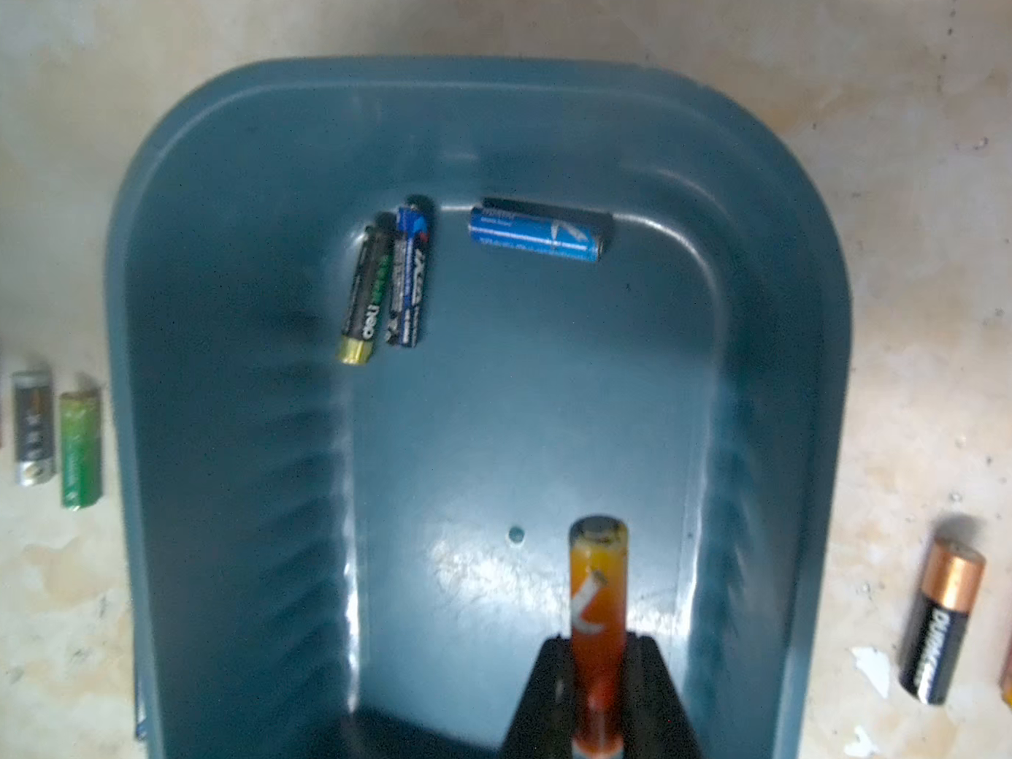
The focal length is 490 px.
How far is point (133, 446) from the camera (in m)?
0.116
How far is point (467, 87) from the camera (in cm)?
9.5
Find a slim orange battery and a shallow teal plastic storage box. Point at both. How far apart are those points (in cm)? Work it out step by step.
Slim orange battery: at (595, 589), depth ≈ 8.3 cm
Shallow teal plastic storage box: at (827, 382), depth ≈ 9.3 cm
Difference across the image ≈ 5.5 cm
Depth difference = 9.3 - 8.3 = 1.0 cm
Distance = sqrt(difference across the image^2 + depth difference^2) = sqrt(5.5^2 + 1.0^2) = 5.6 cm
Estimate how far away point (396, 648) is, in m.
0.189
